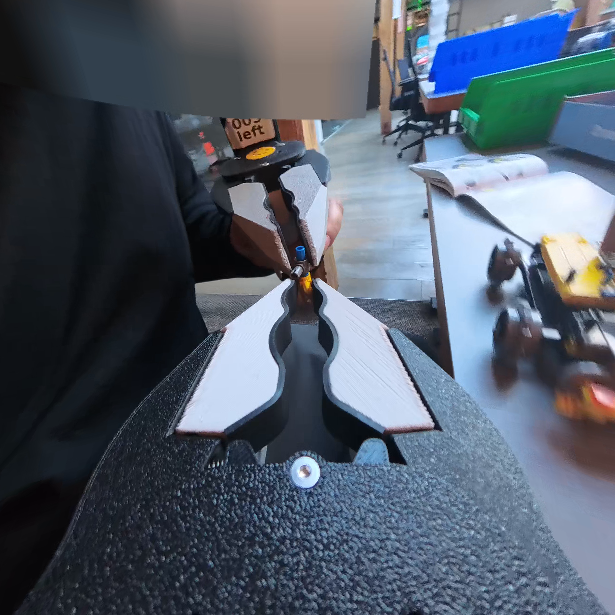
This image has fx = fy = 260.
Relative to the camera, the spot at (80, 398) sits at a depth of 174 mm.
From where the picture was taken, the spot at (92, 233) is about 174 mm away.
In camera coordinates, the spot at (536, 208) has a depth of 291 mm.
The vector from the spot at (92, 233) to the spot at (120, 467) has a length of 179 mm.
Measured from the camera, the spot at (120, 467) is 56 mm away.
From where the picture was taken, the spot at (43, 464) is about 151 mm away.
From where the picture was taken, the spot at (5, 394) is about 145 mm away.
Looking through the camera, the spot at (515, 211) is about 295 mm away.
